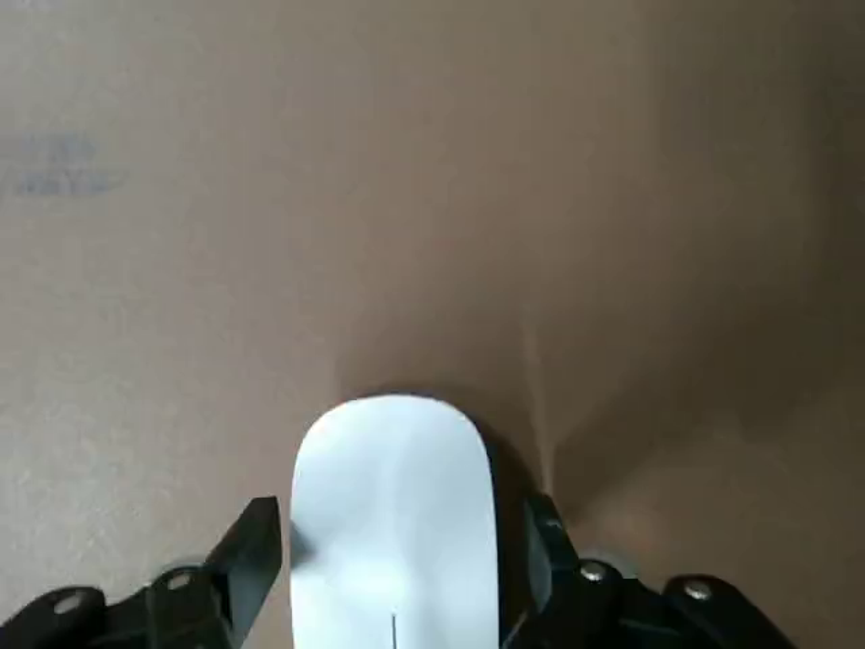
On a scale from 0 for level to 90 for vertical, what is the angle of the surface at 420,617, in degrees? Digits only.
3
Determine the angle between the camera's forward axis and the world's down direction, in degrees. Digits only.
2
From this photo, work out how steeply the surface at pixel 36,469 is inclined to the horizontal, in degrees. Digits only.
0
